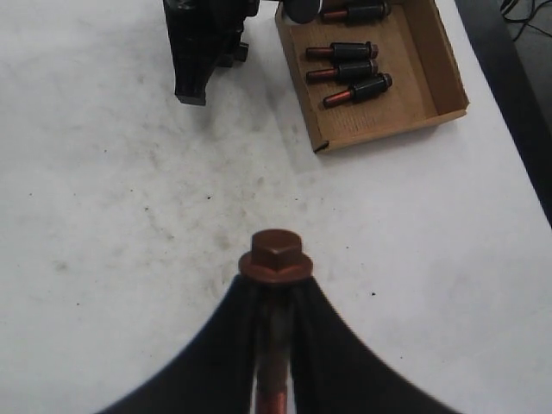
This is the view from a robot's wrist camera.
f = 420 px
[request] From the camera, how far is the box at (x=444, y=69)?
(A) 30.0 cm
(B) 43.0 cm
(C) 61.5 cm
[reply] (B)
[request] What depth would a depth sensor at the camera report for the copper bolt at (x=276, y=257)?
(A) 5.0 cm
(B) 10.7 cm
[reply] (B)
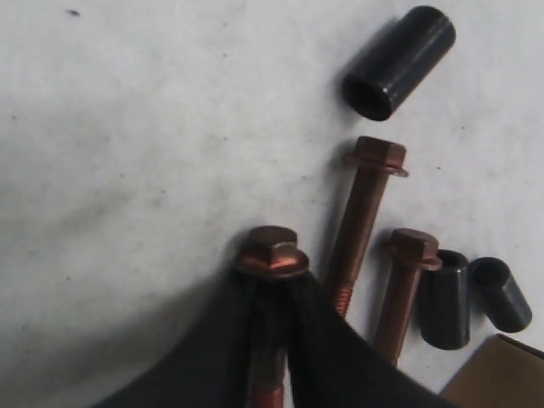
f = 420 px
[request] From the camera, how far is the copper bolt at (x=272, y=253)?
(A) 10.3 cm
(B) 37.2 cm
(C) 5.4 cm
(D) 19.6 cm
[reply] (A)
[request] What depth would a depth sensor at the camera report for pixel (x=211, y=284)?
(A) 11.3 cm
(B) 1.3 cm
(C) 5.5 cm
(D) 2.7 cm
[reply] (A)
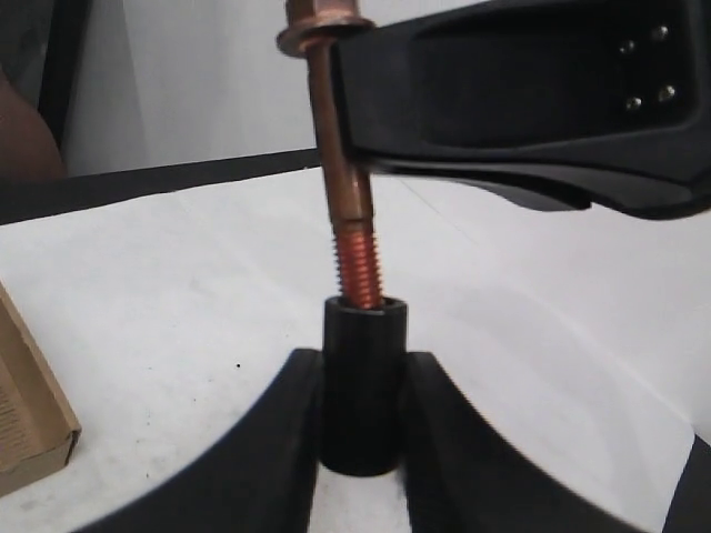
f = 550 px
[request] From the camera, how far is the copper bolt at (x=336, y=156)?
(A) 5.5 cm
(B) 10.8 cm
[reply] (B)
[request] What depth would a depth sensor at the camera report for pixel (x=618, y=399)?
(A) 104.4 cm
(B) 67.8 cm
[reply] (B)
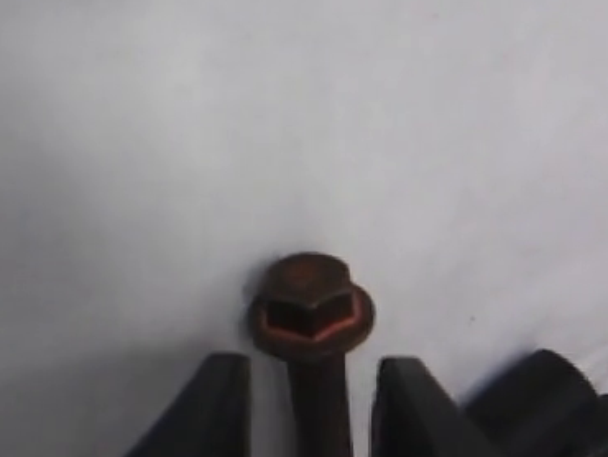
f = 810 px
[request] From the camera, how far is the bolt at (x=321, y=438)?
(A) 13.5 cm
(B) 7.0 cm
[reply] (A)
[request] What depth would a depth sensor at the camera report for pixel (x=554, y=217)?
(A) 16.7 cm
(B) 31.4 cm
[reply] (A)
